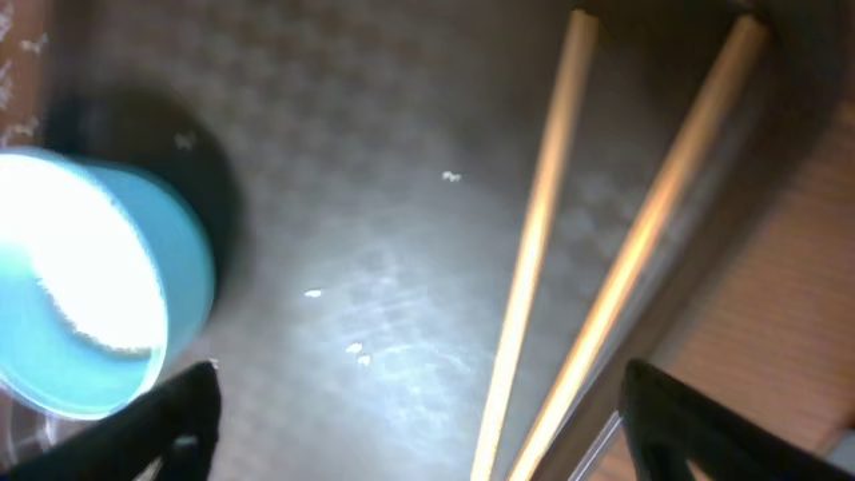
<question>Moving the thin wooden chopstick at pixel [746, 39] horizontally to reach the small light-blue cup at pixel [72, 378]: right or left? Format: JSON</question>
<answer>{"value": "left"}</answer>
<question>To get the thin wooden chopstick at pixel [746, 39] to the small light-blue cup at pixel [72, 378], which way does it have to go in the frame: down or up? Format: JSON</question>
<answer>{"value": "down"}</answer>
